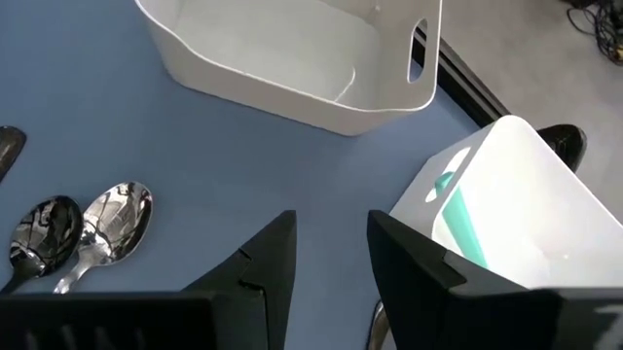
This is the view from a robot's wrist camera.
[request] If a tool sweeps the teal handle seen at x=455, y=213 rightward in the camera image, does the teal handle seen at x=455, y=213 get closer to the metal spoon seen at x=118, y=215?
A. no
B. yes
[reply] A.
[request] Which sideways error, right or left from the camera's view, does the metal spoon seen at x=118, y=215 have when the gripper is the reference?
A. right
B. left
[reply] B.
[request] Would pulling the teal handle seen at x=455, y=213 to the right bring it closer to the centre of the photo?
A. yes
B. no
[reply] B.
